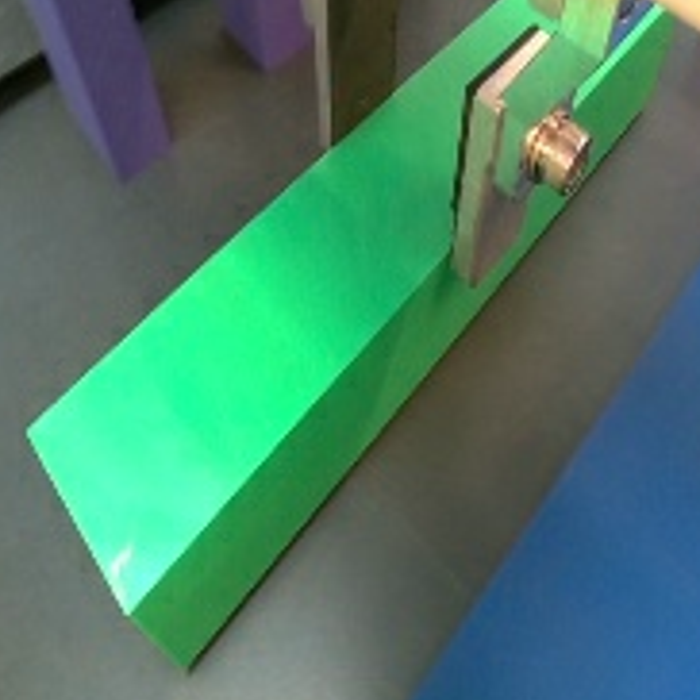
<question>how far apart pixel (x=532, y=540) and pixel (x=159, y=55)
Use cm. Reply in plain English.</question>
<answer>approx 19.5 cm</answer>
<question>What is the distance between the camera and pixel (x=694, y=90) in cm? Reply in plain English.</question>
<answer>21.2 cm or so.</answer>
<question>Which one is deeper in the image, pixel (x=513, y=48) or pixel (x=159, y=55)? Reply in plain English.</question>
<answer>The more distant is pixel (x=159, y=55).</answer>
<question>What is the distance between pixel (x=290, y=344) and pixel (x=82, y=178), measured point to point in cm? Reply in plain English.</question>
<answer>I'd say 11.9 cm.</answer>
<question>Is pixel (x=401, y=455) more than 8 cm from where the picture was taken? Return a boolean.</question>
<answer>true</answer>
<question>Let me know whether pixel (x=532, y=540) is farther from the camera than 6 cm. Return a boolean.</question>
<answer>true</answer>
<question>Along the viewing direction, how far away is pixel (x=290, y=344) in cm? Reply in plain English.</question>
<answer>I'd say 12.5 cm.</answer>
